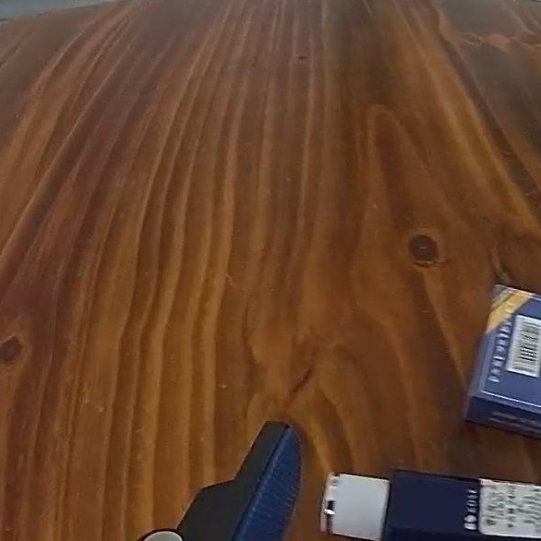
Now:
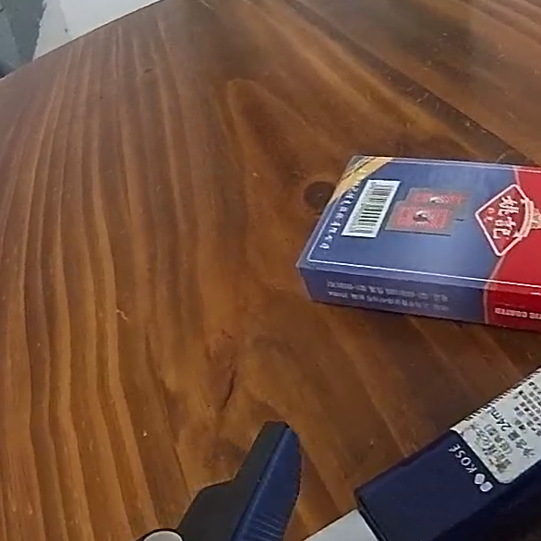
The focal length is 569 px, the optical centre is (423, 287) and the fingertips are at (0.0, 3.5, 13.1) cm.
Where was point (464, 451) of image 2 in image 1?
[474, 496]
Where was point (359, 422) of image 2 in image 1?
[395, 440]
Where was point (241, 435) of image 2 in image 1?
[303, 416]
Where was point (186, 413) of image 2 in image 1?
[263, 382]
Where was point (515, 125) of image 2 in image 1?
out of view
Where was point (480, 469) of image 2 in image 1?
[475, 514]
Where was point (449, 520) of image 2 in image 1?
[434, 527]
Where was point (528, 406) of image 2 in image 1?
[534, 502]
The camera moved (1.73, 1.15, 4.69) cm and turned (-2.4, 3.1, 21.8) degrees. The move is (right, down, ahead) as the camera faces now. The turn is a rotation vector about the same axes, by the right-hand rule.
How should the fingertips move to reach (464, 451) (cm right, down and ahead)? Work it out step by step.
Match in image 1: (474, 496)
Lens distortion: too large to triangulate
Depth by eye ≈ 12.6 cm
Right of the camera = (x - centre x) · depth / focal length = (464 - 423) · 12.6 / 569 = 0.9 cm
Down from the camera = (y - centre y) · depth / focal length = (451 - 287) · 12.6 / 569 = 3.6 cm
Offset = (right, down, depth) - fingertips = (0.9, 3.6, 12.6) - (0.0, 3.5, 13.1) = (0.9, 0.1, -0.5) cm
Would the fingertips close on that exact spot? yes
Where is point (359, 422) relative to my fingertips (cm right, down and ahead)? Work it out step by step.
Match in image 1: (395, 440)
Lens distortion: small
With the camera's turn undone = (395, 440) rotated by (2.4, -3.1, -21.8) degrees = (419, 421)
Disparity in x = 419 - 359 = 60 px
Pixels from centre = 419 - 423 = -4 px
Depth = (focal length · move right - pixels from centre · move ahead) / disparity = (569 · 1.73 - (-4) · 4.69) / 60 = (984.37 - (-18.76)) / 60 = 1003.13 / 60 = 16.7 cm
Right of the camera = (x - centre x) · depth / focal length = (359 - 423) · 16.7 / 569 = -1.9 cm
Down from the camera = (y - centre y) · depth / focal length = (422 - 287) · 16.7 / 569 = 4.0 cm
Offset = (right, down, depth) - fingertips = (-1.9, 4.0, 16.7) - (0.0, 3.5, 13.1) = (-1.9, 0.5, 3.6) cm
Would the fingertips close on that exact spot? no
